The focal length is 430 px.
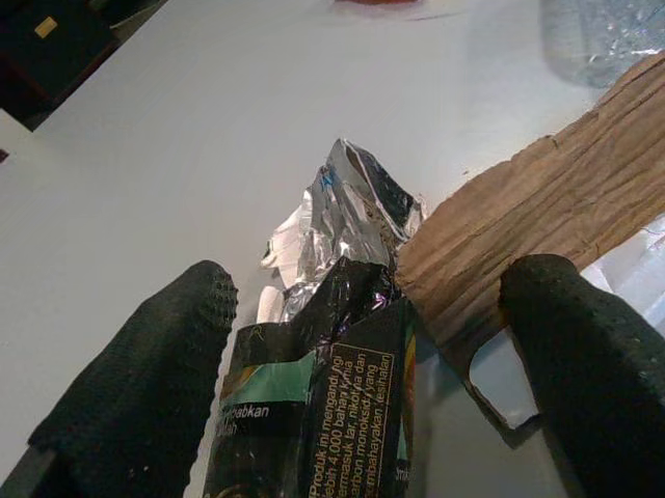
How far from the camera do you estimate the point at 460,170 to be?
5.85 inches

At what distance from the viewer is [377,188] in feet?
0.38

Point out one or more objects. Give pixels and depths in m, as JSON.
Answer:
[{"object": "foil wrapper", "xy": [347, 225], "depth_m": 0.113}]

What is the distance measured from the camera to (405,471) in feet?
0.25

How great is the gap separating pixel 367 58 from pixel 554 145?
0.453 ft

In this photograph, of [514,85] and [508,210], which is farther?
[514,85]

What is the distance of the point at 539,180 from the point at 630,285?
0.109ft

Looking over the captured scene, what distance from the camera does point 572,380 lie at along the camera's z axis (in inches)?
2.88

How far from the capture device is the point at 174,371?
6.9cm

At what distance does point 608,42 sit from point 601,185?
0.234 ft

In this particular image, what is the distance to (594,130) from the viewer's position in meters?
0.11

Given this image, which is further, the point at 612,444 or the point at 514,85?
the point at 514,85

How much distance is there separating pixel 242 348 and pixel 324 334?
2.1 cm

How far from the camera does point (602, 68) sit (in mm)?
144

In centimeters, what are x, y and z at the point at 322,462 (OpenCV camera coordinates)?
(-0.2, 3.8, 7.5)

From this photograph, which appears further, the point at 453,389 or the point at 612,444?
the point at 453,389

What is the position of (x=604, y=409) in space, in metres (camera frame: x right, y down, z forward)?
(0.041, 0.025, 0.065)

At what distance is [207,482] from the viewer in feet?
0.29
